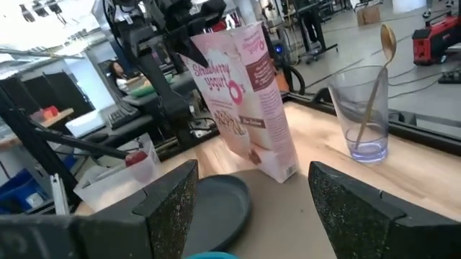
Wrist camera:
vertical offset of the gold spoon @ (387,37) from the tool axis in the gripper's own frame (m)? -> 0.064 meters up
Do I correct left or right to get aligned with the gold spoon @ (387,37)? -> Right
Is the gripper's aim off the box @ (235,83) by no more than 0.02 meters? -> Yes
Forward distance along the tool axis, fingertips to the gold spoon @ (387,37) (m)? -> 0.255 meters
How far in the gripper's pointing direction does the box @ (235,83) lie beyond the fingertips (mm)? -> 289 millimeters
